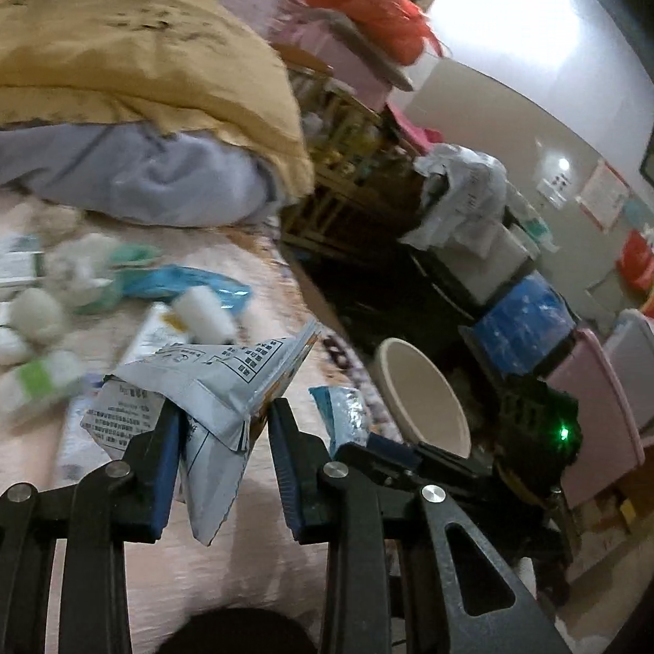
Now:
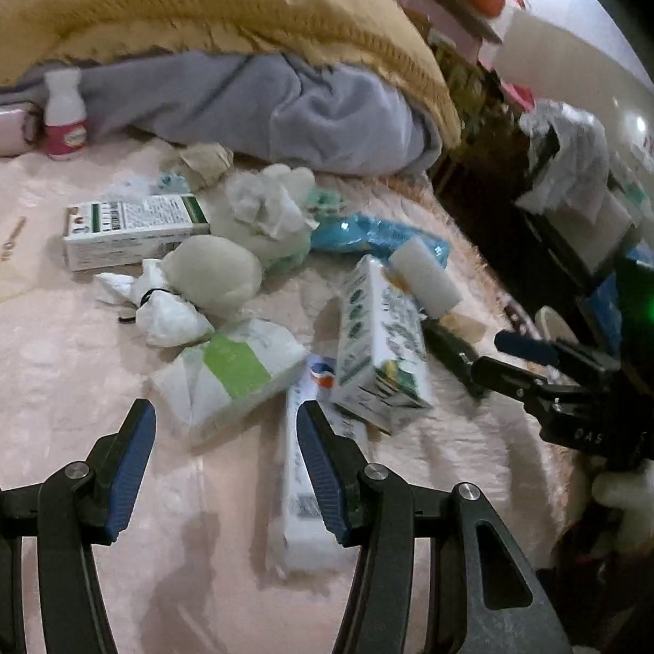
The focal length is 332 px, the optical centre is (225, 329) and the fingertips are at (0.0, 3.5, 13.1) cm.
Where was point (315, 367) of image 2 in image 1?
[95, 383]
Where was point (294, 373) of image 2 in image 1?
[72, 387]
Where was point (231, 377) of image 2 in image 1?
[31, 388]
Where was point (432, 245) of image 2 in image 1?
[231, 290]
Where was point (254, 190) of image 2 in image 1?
[69, 257]
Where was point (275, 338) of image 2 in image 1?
[64, 363]
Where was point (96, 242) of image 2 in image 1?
out of view
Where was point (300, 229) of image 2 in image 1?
[90, 288]
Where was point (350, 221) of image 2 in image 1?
[163, 271]
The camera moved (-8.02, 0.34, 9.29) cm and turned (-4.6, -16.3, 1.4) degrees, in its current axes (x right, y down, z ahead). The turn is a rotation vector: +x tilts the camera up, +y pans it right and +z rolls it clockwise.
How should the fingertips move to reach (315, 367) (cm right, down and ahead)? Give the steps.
Same point in image 1: (95, 383)
Lens distortion: too large to triangulate
Depth by eye ≈ 18.6 cm
Right of the camera ≈ 5.2 cm
Down from the camera ≈ 2.2 cm
From the fingertips = (right, down, depth) - fingertips = (5.2, 2.2, 18.6) - (0.0, 3.5, 13.1) = (5.2, -1.3, 5.5) cm
Would the fingertips close on that exact spot? no
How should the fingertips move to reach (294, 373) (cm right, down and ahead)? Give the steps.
Same point in image 1: (72, 387)
Lens distortion: too large to triangulate
Depth by eye ≈ 16.9 cm
Right of the camera = (x - centre x) * depth / focal length = (294 - 225) * 16.9 / 332 = 3.5 cm
Down from the camera = (y - centre y) * depth / focal length = (373 - 329) * 16.9 / 332 = 2.2 cm
From the fingertips = (right, down, depth) - fingertips = (3.5, 2.2, 16.9) - (0.0, 3.5, 13.1) = (3.5, -1.3, 3.8) cm
Would the fingertips close on that exact spot? no
